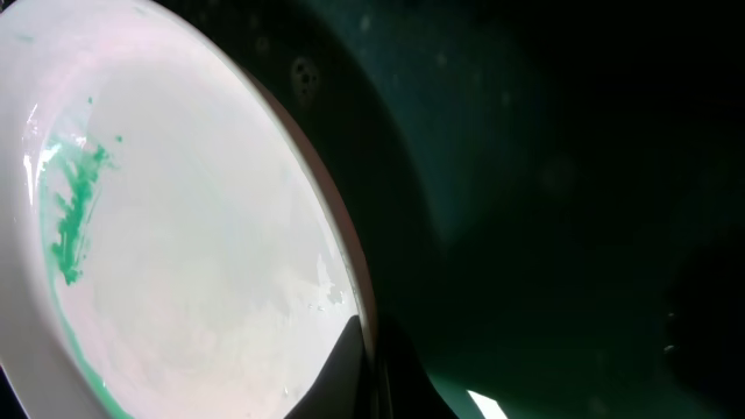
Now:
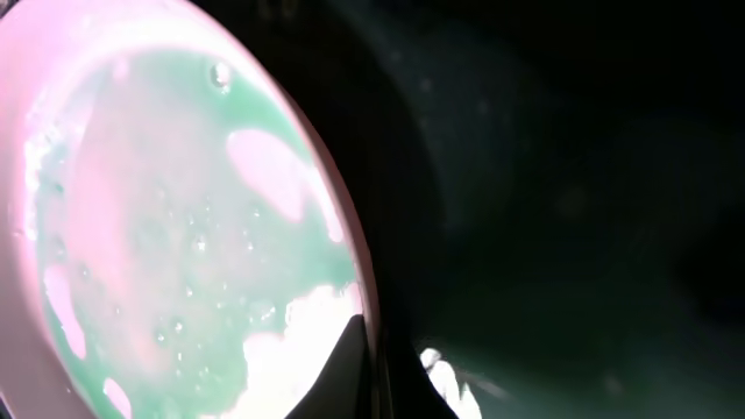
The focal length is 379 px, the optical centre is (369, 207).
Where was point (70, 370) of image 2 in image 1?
[71, 353]
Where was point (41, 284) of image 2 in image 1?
[39, 271]
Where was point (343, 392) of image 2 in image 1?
on the gripper
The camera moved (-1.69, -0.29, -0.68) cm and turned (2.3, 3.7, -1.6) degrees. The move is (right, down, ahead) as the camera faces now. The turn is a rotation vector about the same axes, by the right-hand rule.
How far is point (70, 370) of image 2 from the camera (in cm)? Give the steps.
Match in image 1: (71, 353)
Lens distortion: small
Without the rotation = (71, 353) rotated by (-2.3, -3.7, 1.6) degrees = (19, 370)
Shift in x = 19 - 70 = -51 px
Pixels from centre = 19 - 369 = -350 px
Depth = (focal length * move right - pixels from centre * move ahead) / shift = (379 * (-1.69) - (-350) * (-0.68)) / (-51) = (-640.51 - 238) / (-51) = -878.51 / (-51) = 17.2 cm
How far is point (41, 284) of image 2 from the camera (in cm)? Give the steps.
Match in image 1: (39, 271)
Lens distortion: small
Without the rotation = (39, 271) rotated by (-2.3, -3.7, 1.6) degrees = (-11, 281)
Shift in x = -11 - 41 = -52 px
Pixels from centre = -11 - 369 = -380 px
Depth = (focal length * move right - pixels from centre * move ahead) / shift = (379 * (-1.69) - (-380) * (-0.68)) / (-52) = (-640.51 - 258.4) / (-52) = -898.91 / (-52) = 17.3 cm
